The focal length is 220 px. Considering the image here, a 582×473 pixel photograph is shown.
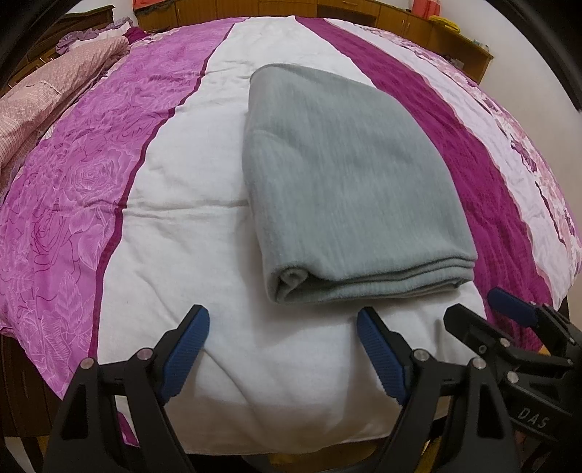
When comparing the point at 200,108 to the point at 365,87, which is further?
the point at 200,108

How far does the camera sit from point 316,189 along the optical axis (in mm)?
115

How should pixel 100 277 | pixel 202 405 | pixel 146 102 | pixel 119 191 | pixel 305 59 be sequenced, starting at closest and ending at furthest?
pixel 202 405
pixel 100 277
pixel 119 191
pixel 146 102
pixel 305 59

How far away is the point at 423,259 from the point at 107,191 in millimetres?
249

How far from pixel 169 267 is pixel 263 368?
8.2 centimetres

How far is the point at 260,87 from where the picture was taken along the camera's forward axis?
0.13 meters

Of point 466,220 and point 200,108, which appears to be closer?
point 466,220

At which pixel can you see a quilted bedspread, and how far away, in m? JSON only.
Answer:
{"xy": [174, 226], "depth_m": 0.140}

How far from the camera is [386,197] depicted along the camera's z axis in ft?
0.41

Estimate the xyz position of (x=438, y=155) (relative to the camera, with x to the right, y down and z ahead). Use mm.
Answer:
(130, -77, 139)

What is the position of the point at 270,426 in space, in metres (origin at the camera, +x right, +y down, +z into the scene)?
(-0.006, 0.094, 0.090)

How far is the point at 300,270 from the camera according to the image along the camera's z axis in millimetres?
78

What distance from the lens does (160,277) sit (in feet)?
0.40

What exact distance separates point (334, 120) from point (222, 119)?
125 millimetres

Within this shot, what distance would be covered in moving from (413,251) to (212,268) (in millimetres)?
116

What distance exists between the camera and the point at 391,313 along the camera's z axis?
121 mm

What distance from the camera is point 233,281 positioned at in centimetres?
12.5

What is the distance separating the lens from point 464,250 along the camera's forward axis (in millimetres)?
113
